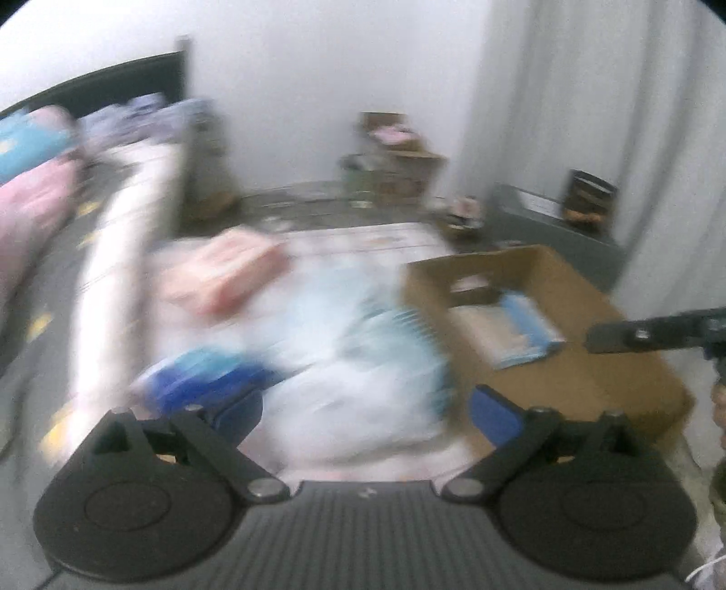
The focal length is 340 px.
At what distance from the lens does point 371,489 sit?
0.058 meters

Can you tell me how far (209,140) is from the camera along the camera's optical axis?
1606 millimetres

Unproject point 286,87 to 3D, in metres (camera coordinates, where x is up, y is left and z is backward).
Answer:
(1.238, 0.468, -1.572)

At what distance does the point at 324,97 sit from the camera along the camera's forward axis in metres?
1.695

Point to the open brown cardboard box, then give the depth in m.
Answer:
(625, 386), 0.406 m

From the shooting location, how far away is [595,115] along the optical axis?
3.597 feet

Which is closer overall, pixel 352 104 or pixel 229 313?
pixel 229 313

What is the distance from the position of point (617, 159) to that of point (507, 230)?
68.6 centimetres

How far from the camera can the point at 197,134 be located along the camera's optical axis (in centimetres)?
154.7

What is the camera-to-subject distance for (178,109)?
3.973 feet

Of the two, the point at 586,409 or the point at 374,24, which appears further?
the point at 374,24

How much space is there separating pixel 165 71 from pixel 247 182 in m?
0.887

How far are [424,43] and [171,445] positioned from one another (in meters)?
2.186

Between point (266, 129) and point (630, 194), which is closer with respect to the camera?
point (630, 194)

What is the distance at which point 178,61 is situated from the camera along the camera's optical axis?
1196 millimetres

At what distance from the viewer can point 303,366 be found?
1.094 feet

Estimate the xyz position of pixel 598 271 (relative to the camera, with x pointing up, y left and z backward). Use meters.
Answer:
(0.154, -0.958, -1.173)

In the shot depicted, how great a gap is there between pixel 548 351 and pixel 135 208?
2.875 feet

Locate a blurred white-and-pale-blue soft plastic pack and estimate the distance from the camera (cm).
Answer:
(363, 354), 32.2 cm
